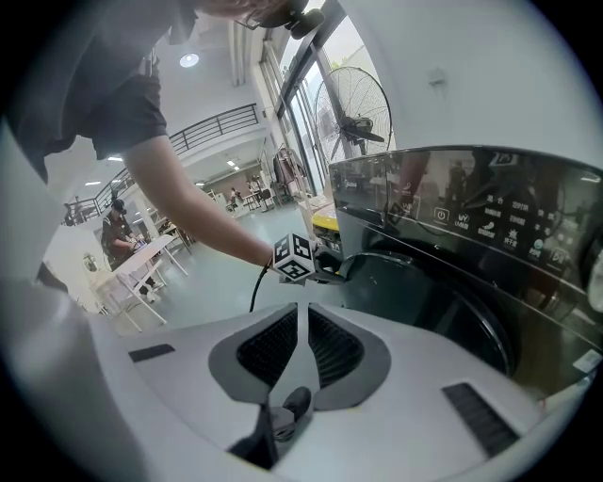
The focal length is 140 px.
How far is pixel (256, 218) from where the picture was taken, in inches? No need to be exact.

147

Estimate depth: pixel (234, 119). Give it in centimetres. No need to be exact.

361

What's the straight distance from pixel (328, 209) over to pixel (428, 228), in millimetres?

832

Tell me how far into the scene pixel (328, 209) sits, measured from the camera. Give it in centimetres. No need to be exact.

97

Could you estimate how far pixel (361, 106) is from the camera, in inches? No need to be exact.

27

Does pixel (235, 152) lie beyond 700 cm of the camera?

No.

